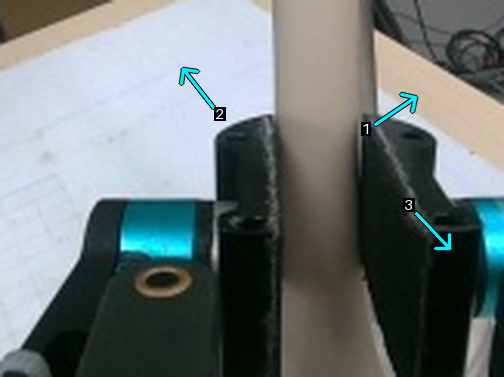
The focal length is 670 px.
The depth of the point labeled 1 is 22.2 inches.
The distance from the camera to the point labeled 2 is 25.0 inches.
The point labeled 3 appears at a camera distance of 2.9 inches.
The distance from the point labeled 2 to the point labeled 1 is 8.6 inches.
